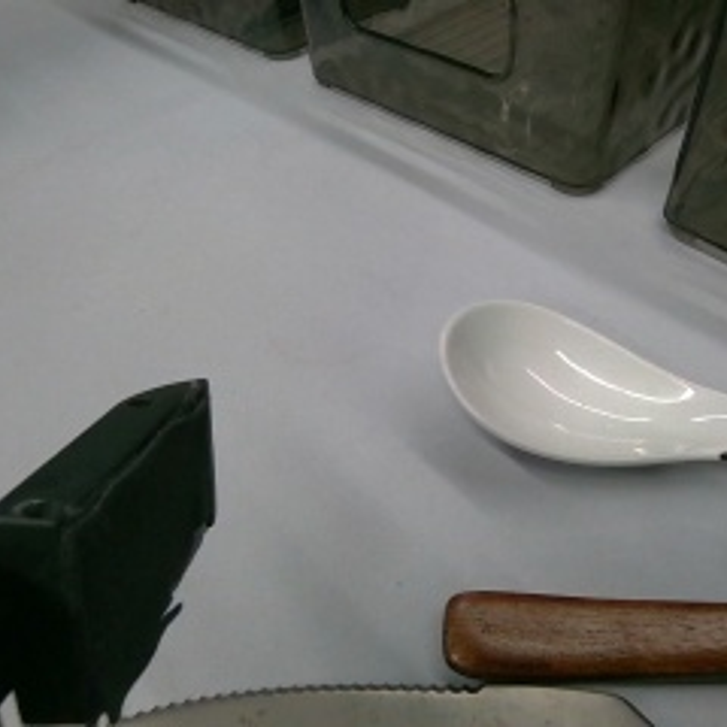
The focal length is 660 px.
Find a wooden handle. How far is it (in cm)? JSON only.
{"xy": [640, 637], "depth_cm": 12.3}
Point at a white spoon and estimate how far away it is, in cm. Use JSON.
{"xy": [574, 395], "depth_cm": 16.0}
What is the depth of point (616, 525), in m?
0.144
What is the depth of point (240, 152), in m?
0.260
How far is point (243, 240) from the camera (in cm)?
22.2
